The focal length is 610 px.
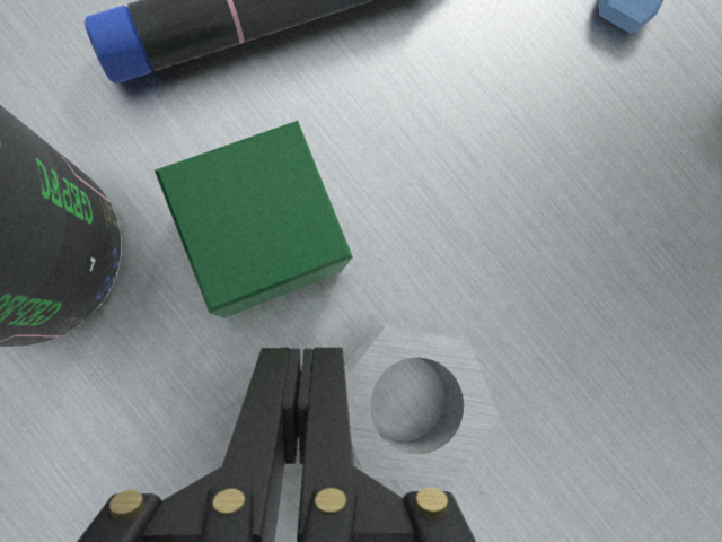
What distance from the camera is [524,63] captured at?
0.195 metres

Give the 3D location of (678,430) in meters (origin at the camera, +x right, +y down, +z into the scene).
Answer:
(0.097, 0.049, 0.188)

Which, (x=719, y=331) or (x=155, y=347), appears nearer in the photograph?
(x=155, y=347)

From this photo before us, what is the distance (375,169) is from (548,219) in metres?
0.056

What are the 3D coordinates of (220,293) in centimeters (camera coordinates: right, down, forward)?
(-3.2, 0.5, 14.0)

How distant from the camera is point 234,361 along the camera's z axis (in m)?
0.174

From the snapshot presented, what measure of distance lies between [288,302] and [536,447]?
0.280 feet

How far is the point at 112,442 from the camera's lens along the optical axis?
6.61 inches

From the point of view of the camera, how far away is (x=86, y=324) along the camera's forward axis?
170 millimetres

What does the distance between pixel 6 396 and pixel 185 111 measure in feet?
0.308

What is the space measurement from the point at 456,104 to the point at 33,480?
16.2 cm

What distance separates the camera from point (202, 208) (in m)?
0.142

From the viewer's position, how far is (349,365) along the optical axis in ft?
0.555

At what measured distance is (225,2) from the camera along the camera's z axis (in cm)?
16.6

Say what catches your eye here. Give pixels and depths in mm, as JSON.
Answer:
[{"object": "nut", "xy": [455, 419], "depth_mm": 165}, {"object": "block", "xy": [254, 219], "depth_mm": 143}]

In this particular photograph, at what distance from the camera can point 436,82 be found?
0.191 meters
